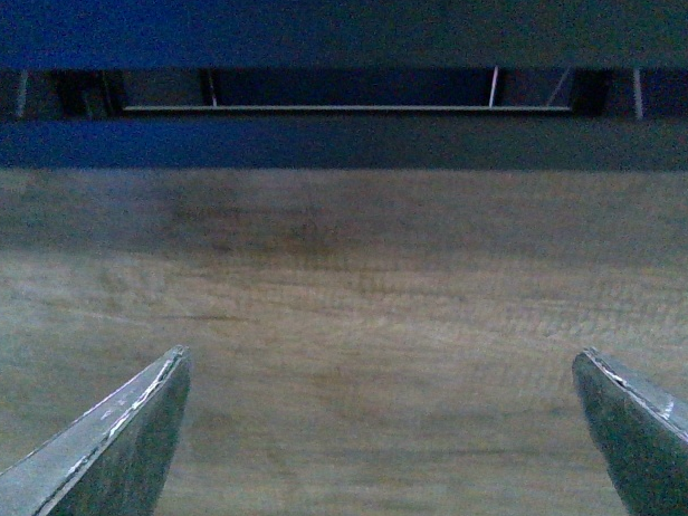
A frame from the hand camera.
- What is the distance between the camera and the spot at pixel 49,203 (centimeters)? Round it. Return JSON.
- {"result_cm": 22}
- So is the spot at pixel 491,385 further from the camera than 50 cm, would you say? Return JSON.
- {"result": false}
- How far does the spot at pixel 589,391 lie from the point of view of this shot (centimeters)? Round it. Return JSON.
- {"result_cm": 9}
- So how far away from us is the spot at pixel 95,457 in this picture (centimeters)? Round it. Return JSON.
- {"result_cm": 7}
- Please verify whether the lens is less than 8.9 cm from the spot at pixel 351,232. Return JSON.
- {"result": false}
